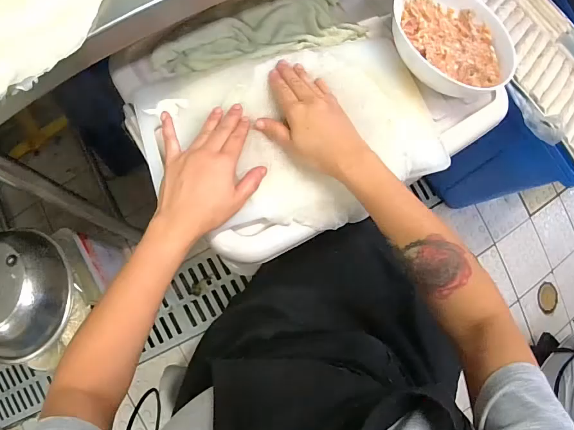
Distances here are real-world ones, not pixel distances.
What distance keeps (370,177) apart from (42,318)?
1.764ft

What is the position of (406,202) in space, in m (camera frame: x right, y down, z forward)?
(0.123, -0.016, 0.397)

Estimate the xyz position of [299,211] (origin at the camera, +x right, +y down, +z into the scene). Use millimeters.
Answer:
(14, -4, 464)

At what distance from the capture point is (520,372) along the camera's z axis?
10.22 inches

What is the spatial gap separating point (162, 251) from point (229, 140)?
5.81 inches

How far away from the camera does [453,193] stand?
1.168 metres

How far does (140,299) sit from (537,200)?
1498 mm

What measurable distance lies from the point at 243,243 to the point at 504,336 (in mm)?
302

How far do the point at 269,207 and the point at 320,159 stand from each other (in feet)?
0.264

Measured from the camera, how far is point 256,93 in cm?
47.9

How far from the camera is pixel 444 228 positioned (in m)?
0.381

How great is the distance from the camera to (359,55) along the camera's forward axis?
20.53 inches

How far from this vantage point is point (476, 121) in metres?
0.537

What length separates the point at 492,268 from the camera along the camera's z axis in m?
1.254

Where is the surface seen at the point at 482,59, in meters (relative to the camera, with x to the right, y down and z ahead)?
(0.293, -0.234, 0.503)

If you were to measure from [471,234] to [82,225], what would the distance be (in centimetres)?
123.3

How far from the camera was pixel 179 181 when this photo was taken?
40.1 centimetres

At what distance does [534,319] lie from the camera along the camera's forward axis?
1205 mm
